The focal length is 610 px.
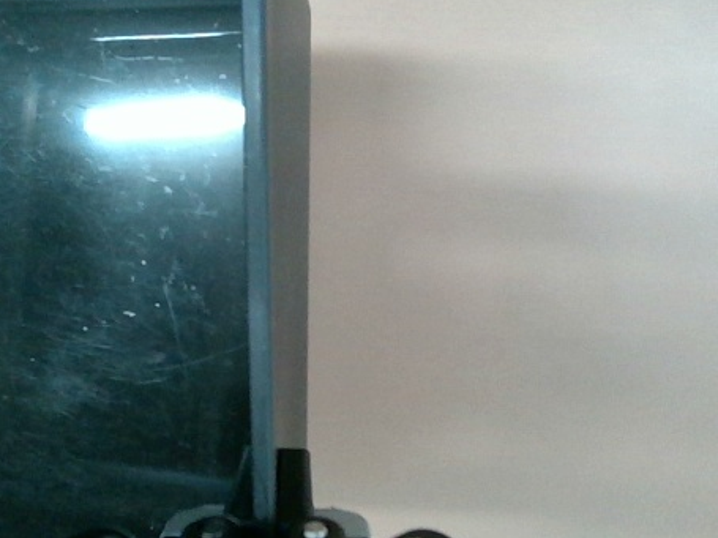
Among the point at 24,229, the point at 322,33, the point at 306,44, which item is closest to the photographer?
the point at 306,44

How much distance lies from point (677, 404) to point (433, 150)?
21.7 cm

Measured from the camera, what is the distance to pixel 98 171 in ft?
0.68

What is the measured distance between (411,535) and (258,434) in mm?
37

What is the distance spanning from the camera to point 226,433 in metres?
0.22

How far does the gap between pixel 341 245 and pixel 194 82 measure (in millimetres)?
156

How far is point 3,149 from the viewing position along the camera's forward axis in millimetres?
207

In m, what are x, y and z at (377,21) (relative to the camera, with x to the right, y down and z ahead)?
(0.009, -0.126, 0.311)

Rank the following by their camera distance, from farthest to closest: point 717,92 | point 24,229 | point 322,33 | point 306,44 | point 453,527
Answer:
point 453,527
point 717,92
point 322,33
point 24,229
point 306,44

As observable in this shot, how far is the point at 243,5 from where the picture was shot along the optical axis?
10.6 centimetres

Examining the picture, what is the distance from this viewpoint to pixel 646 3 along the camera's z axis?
0.32 meters

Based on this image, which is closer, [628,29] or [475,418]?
[628,29]

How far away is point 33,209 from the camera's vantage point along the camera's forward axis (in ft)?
0.69

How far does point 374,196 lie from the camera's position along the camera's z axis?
1.099 feet

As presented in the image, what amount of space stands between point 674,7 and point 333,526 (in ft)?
1.04

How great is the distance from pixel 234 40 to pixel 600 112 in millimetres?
215

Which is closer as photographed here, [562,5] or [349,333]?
[562,5]

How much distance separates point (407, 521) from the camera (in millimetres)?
392

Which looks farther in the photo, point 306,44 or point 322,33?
point 322,33

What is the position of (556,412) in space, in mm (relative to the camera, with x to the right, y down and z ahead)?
(119, 87, 377)

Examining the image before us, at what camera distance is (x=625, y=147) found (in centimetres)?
33.6

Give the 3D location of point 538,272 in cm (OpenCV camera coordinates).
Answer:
(10.1, 0.2, 35.2)

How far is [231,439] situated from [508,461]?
8.66 inches
